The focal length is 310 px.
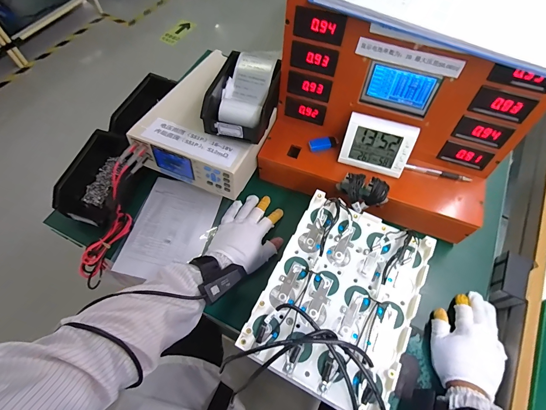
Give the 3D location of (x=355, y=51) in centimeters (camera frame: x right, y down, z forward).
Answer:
(12.6, -23.6, 47.6)

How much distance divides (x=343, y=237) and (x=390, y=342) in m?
0.139

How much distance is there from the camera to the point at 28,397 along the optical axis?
0.804 feet

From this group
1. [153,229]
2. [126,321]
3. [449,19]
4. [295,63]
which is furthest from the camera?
[153,229]

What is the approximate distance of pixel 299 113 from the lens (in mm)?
596

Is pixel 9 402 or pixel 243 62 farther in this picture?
pixel 243 62

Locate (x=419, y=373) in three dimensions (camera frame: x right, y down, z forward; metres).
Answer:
(0.228, 0.261, 0.480)

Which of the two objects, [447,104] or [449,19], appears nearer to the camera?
[449,19]

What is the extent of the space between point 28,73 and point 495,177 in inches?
94.75

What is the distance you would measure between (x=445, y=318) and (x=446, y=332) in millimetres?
22

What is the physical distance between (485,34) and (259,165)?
401mm

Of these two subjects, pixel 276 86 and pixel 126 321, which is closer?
pixel 126 321

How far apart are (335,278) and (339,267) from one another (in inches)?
0.69

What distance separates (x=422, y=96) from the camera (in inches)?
19.48

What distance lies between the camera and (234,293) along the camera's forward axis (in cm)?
52.4

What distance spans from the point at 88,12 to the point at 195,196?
2.188 meters

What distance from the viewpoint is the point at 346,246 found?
0.426 meters

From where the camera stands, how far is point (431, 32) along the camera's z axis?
416 mm

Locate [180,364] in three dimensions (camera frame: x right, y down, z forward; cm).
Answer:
(-18.1, 31.2, 60.3)

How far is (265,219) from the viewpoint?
0.585 metres

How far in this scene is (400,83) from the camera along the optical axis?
0.493 m

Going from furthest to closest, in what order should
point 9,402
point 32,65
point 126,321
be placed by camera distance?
point 32,65
point 126,321
point 9,402

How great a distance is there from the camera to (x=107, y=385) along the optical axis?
1.010 feet
